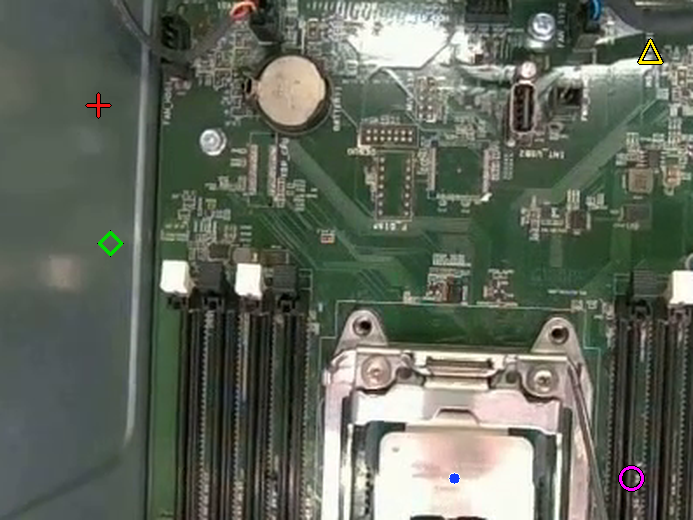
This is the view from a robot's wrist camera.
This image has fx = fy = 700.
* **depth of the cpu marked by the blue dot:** 7.3 inches
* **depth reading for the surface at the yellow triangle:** 7.5 inches
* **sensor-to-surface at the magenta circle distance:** 7.3 inches
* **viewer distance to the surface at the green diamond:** 7.5 inches
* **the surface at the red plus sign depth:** 7.1 inches
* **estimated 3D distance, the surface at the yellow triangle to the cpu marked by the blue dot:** 5.2 inches
